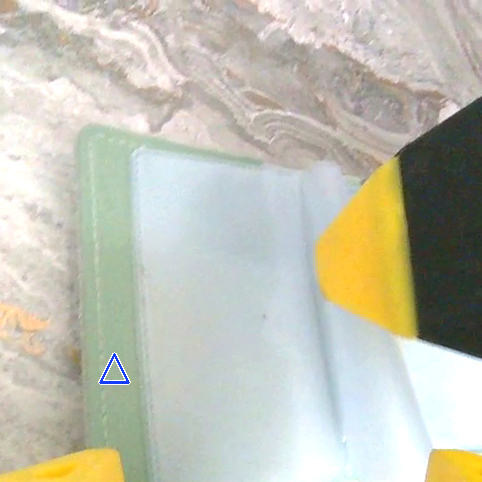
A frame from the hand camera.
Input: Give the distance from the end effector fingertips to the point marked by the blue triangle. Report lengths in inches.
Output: 2.1
